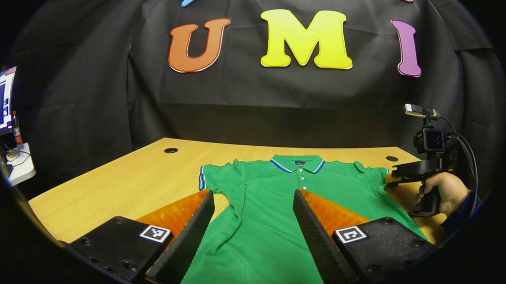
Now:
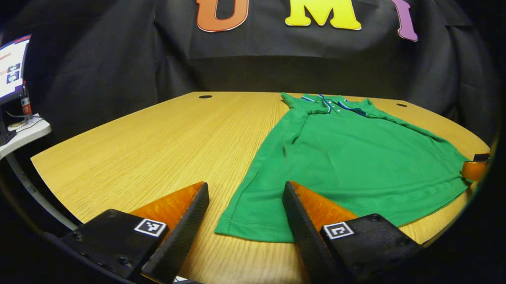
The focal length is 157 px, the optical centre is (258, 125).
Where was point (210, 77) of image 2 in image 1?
[180, 124]
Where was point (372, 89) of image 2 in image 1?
[360, 140]
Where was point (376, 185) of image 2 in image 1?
out of view
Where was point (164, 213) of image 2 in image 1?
on the gripper
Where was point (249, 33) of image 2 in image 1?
[220, 76]
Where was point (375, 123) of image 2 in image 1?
hidden
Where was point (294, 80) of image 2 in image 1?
[267, 134]
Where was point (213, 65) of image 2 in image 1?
[182, 112]
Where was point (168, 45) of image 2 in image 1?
[141, 83]
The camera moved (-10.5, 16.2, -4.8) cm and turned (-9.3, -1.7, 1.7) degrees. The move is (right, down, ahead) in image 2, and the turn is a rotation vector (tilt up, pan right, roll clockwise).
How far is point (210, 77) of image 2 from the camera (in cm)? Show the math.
In image 1: (180, 124)
Lens distortion: too large to triangulate
Depth ≈ 69.1 cm
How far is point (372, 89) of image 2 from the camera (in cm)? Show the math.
In image 1: (360, 140)
Lens distortion: too large to triangulate
Depth ≈ 56.7 cm
